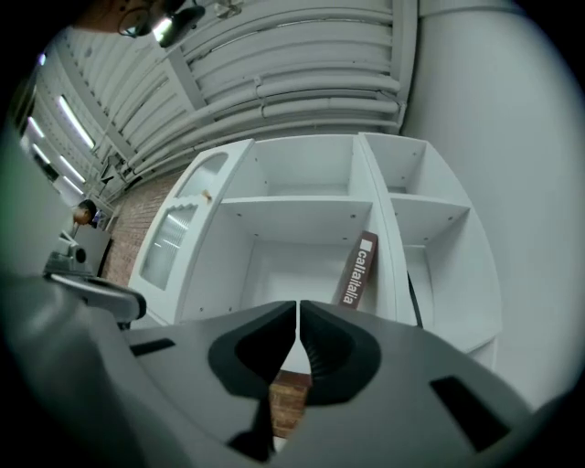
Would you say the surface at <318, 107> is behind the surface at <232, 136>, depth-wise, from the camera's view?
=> no
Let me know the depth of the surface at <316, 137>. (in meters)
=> That's 0.439 m.
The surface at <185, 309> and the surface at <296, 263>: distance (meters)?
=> Just about 0.347 m.
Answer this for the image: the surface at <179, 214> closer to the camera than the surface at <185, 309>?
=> no
